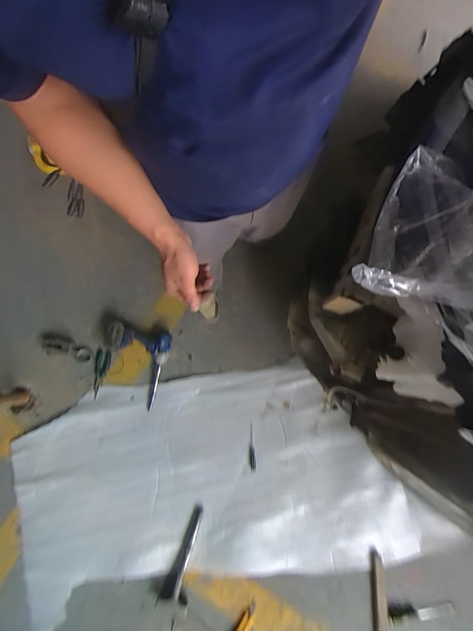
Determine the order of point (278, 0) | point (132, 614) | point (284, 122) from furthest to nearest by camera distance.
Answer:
point (132, 614) > point (284, 122) > point (278, 0)

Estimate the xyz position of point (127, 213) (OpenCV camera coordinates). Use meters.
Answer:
(-0.155, -0.144, 0.417)

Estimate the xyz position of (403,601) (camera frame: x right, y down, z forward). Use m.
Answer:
(0.614, 1.053, 1.081)

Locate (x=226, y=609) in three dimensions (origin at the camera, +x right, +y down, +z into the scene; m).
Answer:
(-0.038, 1.061, 1.061)

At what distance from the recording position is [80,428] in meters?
1.150

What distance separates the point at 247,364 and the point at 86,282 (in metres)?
0.789

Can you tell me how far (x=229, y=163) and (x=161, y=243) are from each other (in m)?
0.182

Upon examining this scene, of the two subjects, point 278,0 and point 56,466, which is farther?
point 56,466

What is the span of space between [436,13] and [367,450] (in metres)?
2.147

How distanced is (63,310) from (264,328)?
0.867m

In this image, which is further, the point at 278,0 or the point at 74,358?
the point at 74,358

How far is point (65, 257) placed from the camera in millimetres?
1437

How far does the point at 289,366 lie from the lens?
1.225 meters

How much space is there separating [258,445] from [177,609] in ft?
2.020

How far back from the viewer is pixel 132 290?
4.480 feet

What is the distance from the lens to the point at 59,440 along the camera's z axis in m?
1.127

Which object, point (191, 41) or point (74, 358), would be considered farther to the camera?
point (74, 358)

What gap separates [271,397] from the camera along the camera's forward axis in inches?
47.85

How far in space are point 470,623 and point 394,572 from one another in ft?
1.013

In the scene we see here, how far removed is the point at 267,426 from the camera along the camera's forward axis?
1.188m

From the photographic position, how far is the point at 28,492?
1.066 m

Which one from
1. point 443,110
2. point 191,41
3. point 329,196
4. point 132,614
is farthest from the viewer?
point 132,614

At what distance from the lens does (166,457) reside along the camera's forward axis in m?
1.189
